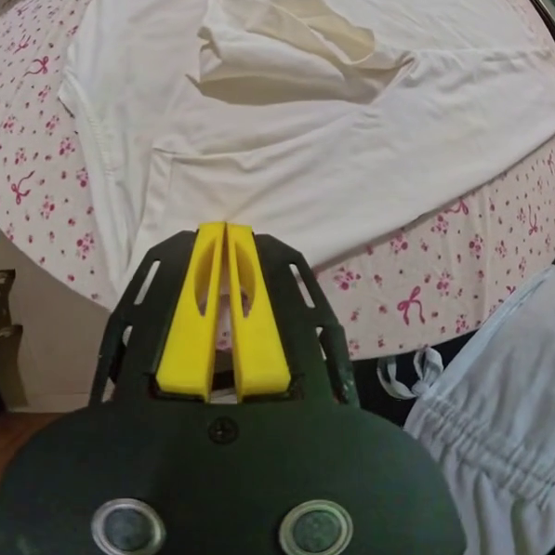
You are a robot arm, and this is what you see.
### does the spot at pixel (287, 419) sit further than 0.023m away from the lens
yes

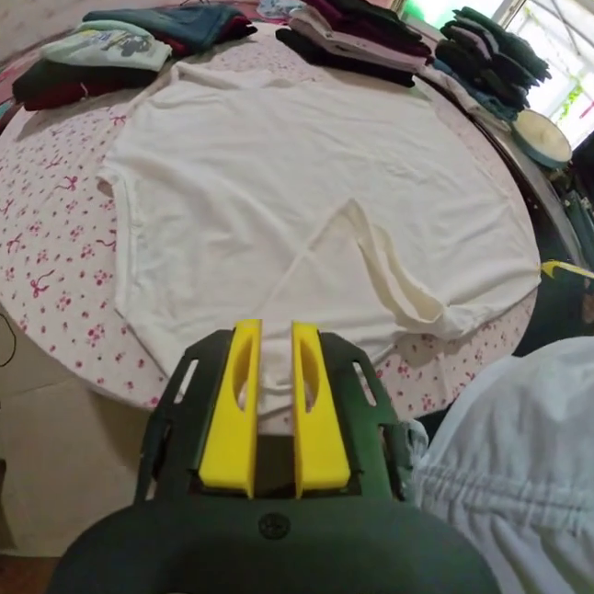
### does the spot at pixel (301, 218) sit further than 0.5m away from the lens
no

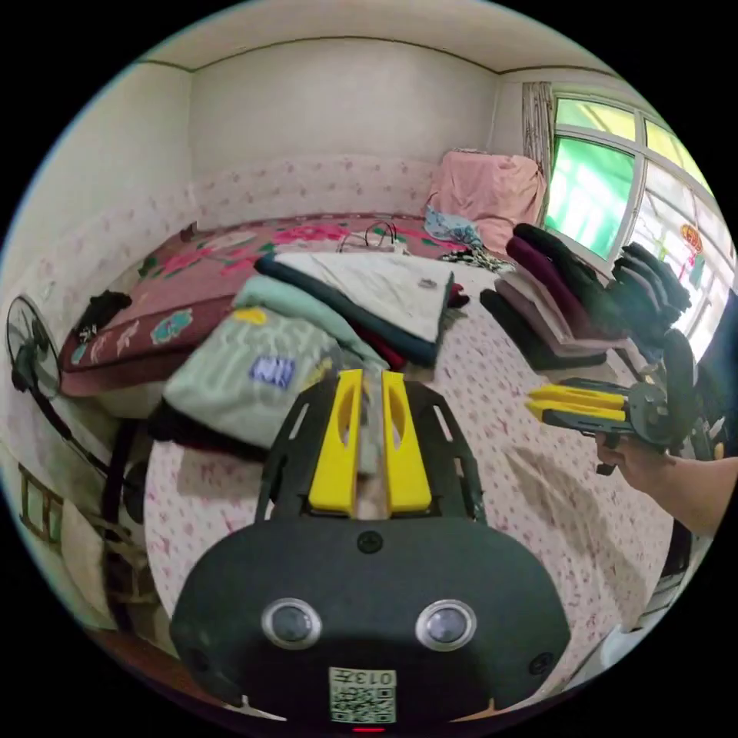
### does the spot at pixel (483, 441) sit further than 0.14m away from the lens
yes

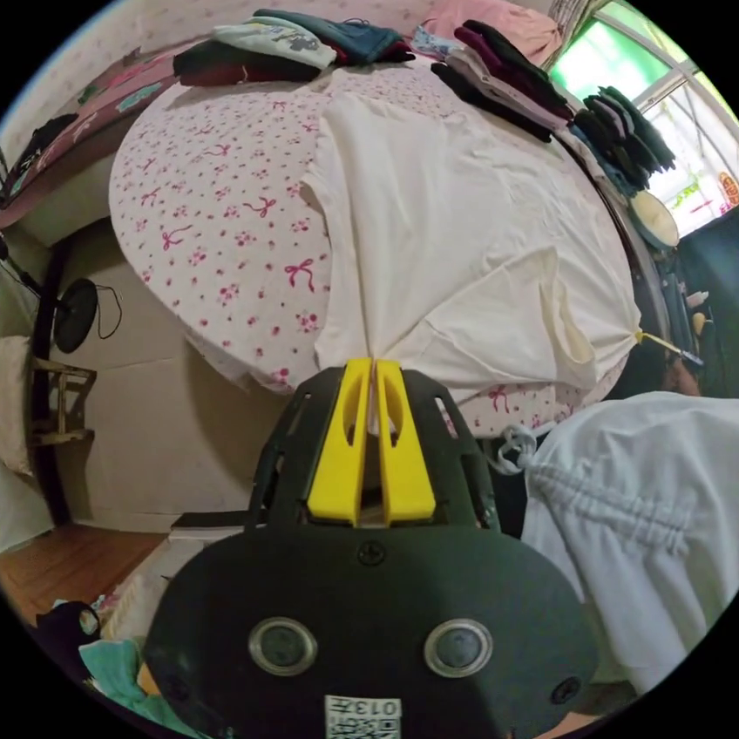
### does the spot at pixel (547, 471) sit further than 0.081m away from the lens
yes

